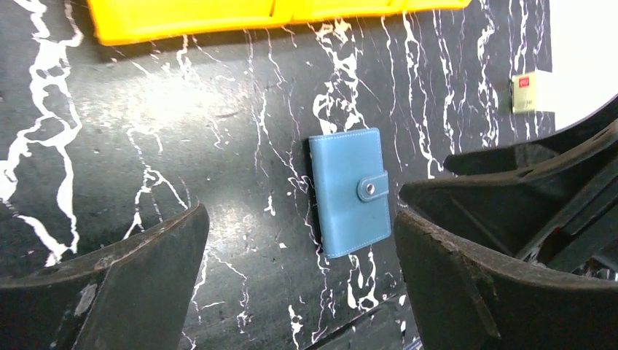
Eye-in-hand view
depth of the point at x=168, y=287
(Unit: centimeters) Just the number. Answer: 10.8
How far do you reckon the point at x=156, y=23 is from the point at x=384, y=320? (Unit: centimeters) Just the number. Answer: 32.9
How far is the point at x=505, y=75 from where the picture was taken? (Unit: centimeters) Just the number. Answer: 46.2
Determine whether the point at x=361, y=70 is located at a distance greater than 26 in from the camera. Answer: no
